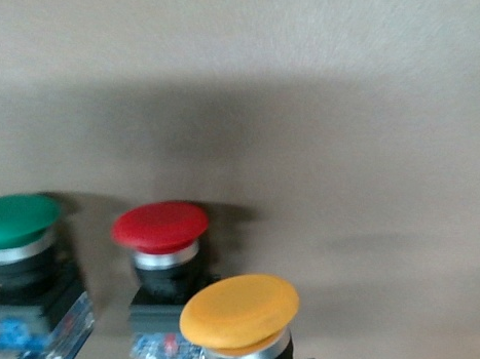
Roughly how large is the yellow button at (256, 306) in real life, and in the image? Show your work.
Physical size: about 3.9 cm
Edge pixels: (181, 330), (297, 294)
Size in the image = sqrt((297 - 181)^2 + (330 - 294)^2) = 121 px
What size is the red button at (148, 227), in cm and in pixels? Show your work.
Physical size: about 3.9 cm
Edge pixels: (112, 227), (206, 227)
Size in the image = 206 - 112 = 94 px
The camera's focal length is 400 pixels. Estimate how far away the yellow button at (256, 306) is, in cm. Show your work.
Distance = focal length * physical size / size in the image = 400 * 3.9 / 121 = 12.9 cm
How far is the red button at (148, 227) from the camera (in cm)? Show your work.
Distance = focal length * physical size / size in the image = 400 * 3.9 / 94 = 16.6 cm
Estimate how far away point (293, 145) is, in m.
0.175
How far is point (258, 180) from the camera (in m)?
0.181
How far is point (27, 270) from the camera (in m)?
0.168
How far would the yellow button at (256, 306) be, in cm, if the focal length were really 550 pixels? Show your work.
Distance = focal length * physical size / size in the image = 550 * 3.9 / 121 = 17.7 cm
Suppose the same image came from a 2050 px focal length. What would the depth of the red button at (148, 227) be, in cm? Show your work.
Distance = focal length * physical size / size in the image = 2050 * 3.9 / 94 = 85.1 cm
